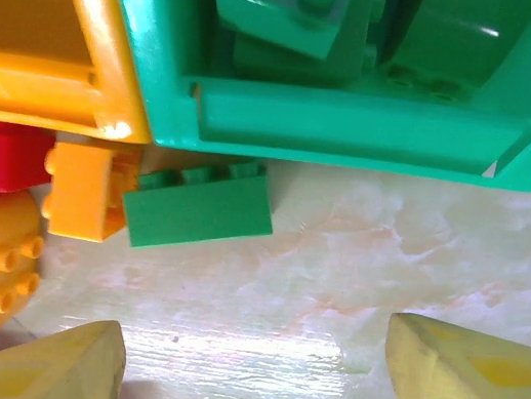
<question>To retreat from the green container at pixel (x=505, y=137), should a gripper at the image's centre head right or left in the picture?</question>
<answer>Left.</answer>
<question>If a curtain were drawn across the photo starting from the left edge, would the orange-yellow bin at pixel (x=9, y=67) be hidden before the centre is?</question>
<answer>Yes.</answer>
